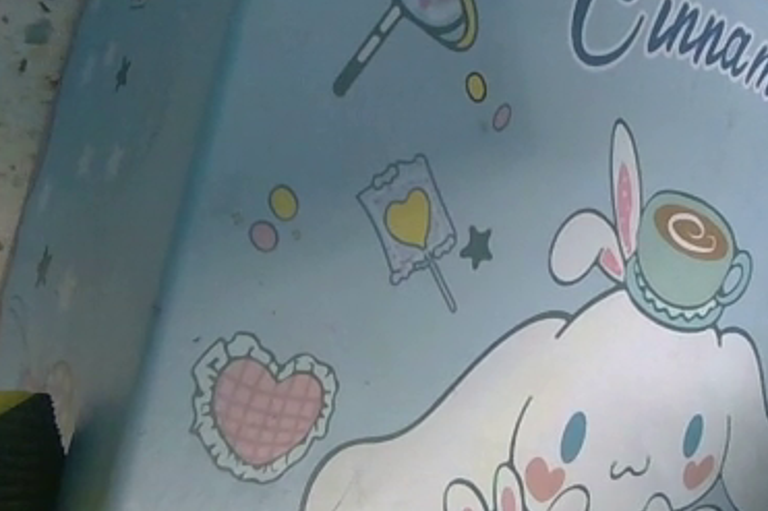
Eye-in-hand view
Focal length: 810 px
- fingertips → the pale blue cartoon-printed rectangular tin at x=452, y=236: 1.0 in
